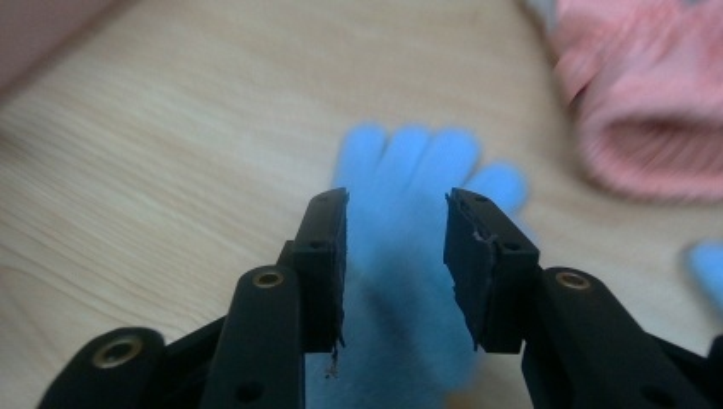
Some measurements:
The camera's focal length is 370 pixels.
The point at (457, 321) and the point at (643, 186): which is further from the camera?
That's the point at (643, 186).
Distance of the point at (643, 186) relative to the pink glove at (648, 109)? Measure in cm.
That's roughly 3.2 cm.
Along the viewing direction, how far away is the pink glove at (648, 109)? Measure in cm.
About 11.2 cm from the camera.
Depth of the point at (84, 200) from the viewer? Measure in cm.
About 16.2 cm.
